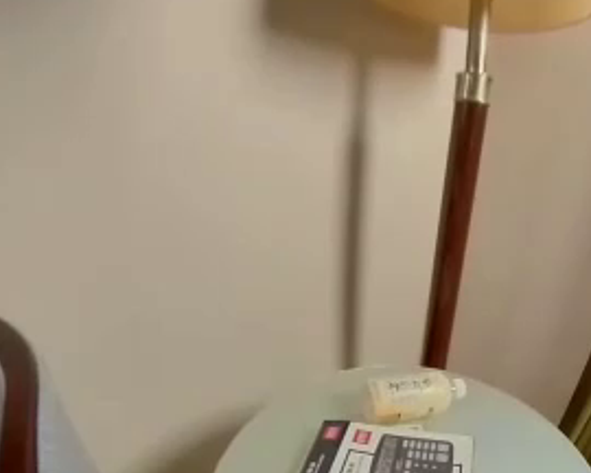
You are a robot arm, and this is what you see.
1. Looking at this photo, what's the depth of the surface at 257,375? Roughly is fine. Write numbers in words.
Eighty centimetres.
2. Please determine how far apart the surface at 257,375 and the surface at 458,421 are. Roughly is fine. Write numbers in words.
Fifty-three centimetres.
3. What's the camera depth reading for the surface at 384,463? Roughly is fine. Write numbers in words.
Thirty centimetres.
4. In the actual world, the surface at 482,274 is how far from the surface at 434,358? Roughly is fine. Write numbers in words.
Thirty-six centimetres.
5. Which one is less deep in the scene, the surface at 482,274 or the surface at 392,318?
The surface at 482,274.
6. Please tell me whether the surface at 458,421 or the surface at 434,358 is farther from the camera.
The surface at 434,358.
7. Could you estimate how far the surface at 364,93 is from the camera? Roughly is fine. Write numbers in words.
Seventy-six centimetres.
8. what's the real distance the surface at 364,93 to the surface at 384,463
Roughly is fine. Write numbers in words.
Seventy-four centimetres.
